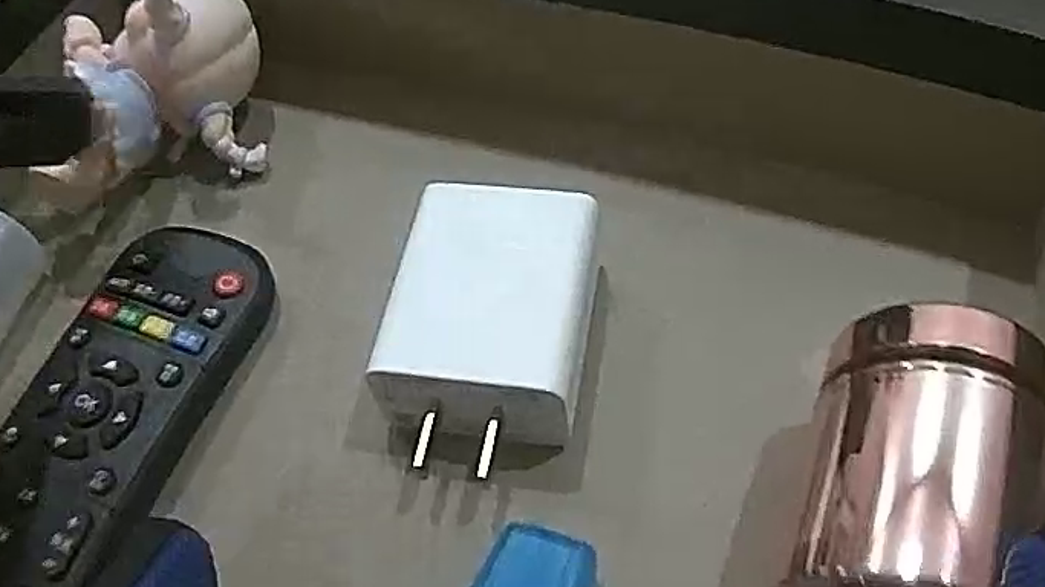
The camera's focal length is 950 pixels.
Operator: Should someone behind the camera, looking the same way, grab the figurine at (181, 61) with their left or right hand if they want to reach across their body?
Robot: right
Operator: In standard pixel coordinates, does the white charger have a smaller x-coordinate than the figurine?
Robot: no
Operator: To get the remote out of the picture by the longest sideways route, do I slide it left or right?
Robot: right
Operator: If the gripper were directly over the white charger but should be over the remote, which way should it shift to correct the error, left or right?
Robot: left
